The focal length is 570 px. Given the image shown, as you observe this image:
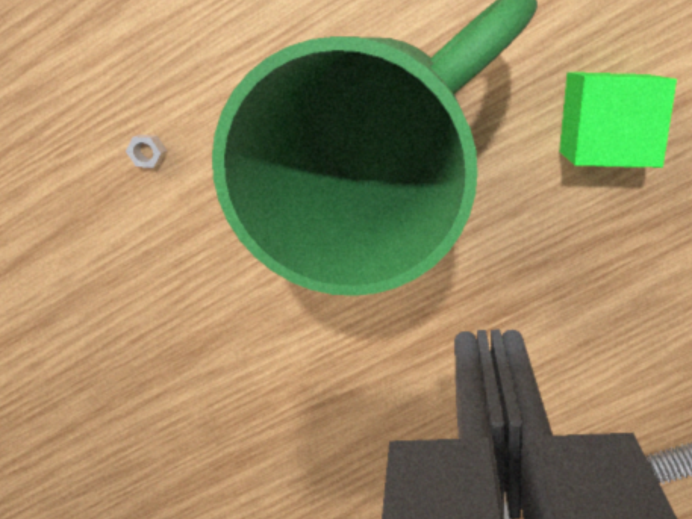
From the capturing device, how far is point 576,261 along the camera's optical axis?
255 millimetres

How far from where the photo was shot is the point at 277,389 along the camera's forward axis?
30.3 cm

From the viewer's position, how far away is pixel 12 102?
26.5 cm

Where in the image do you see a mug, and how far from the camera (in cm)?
[358, 153], 24.7 cm

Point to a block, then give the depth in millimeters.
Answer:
(617,118), 201 millimeters

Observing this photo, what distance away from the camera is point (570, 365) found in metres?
0.275

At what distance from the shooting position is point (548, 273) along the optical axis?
25.9cm

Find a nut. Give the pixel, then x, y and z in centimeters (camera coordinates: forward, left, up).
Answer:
[138,155], at (26.2, 8.8, 4.6)

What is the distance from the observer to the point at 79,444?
0.331 meters

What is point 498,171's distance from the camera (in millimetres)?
244

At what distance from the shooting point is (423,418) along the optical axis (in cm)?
29.8

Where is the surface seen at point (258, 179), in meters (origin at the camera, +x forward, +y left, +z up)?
(0.169, 0.024, 0.024)
